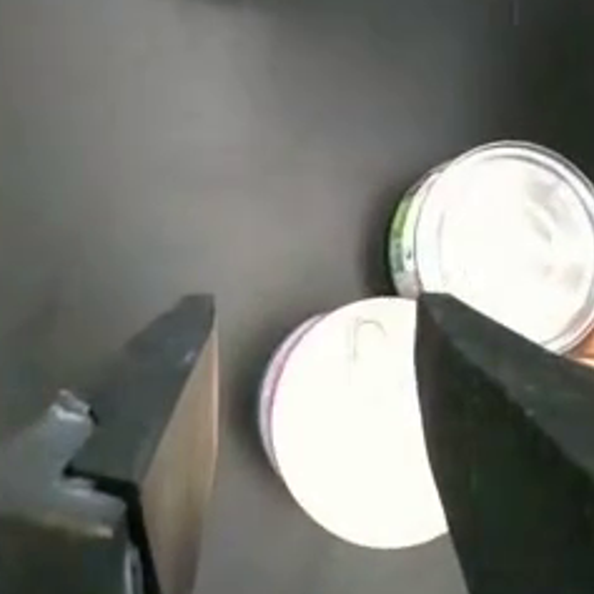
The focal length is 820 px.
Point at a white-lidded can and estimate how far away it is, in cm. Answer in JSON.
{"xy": [349, 427], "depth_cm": 27.9}
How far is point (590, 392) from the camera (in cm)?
7.4
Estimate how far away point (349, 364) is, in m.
0.283
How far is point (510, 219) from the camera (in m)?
0.315
